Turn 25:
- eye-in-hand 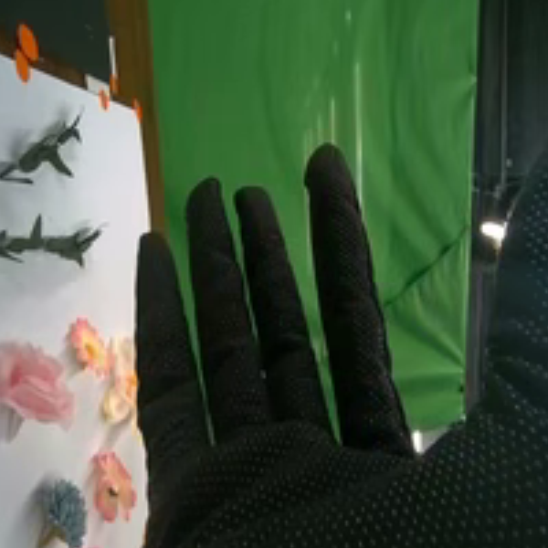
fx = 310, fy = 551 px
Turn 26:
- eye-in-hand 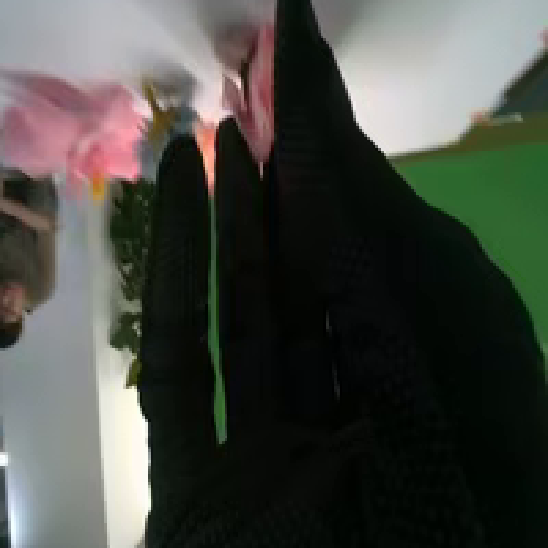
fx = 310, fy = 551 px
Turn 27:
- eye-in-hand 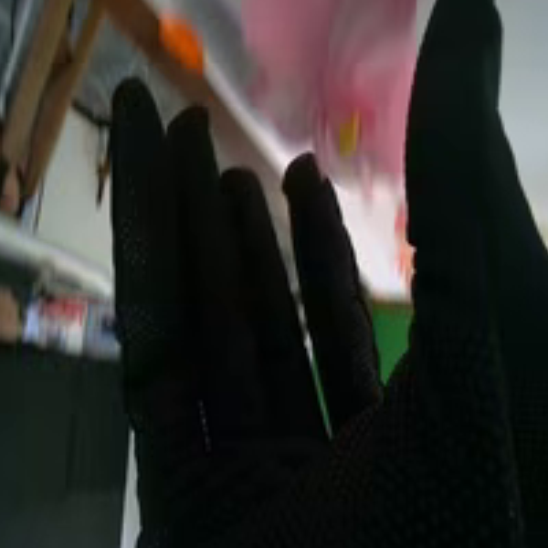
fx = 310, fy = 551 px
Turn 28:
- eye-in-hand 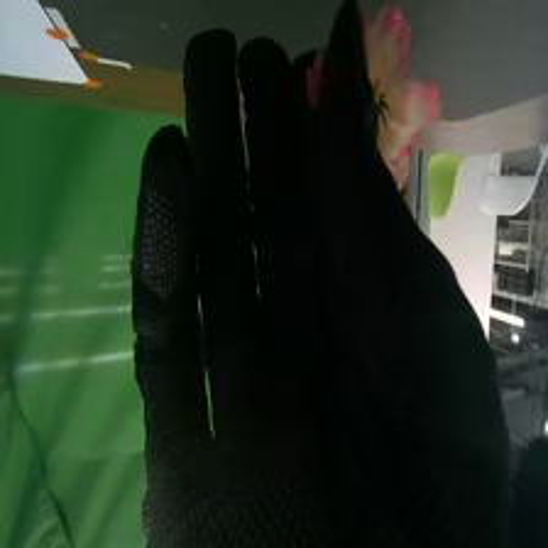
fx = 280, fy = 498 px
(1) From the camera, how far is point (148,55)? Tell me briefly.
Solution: About 23.4 centimeters from the camera.
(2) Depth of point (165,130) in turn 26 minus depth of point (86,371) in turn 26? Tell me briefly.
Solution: Just about -278.6 centimeters.
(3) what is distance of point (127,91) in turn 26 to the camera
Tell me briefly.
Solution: The camera is 16.5 centimeters from point (127,91) in turn 26.
